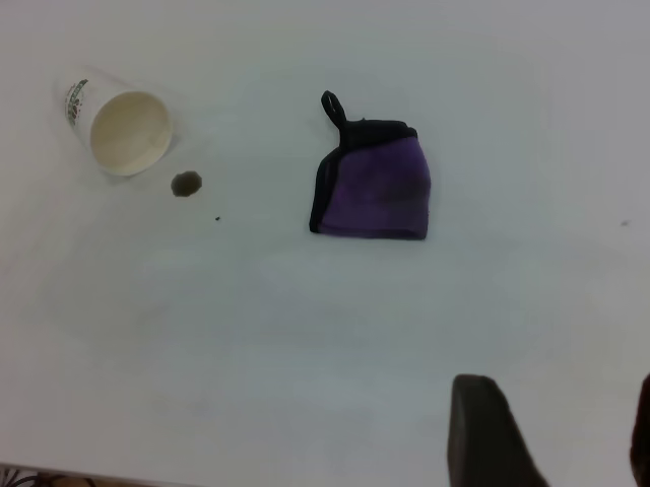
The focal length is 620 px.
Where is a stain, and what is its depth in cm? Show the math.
Pixel: (186, 184)
Edge pixels: (171, 184), (201, 184)
Size in pixels = 201 − 171 = 30 px
Actual size ≈ 3.1 cm
Depth = focal length × actual size ÷ size in pixels = 620 × 3.1 ÷ 30 = 64.1 cm
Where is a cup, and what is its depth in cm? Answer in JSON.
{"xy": [122, 127], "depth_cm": 63.7}
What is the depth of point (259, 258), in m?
0.56
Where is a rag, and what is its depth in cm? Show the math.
Pixel: (376, 188)
Edge pixels: (321, 162), (429, 173)
Size in pixels = √((429 − 321)² + (173 − 162)²) = 109 px
Actual size ≈ 10.2 cm
Depth = focal length × actual size ÷ size in pixels = 620 × 10.2 ÷ 109 = 58.0 cm
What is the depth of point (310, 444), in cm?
47.0
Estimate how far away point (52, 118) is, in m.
0.68
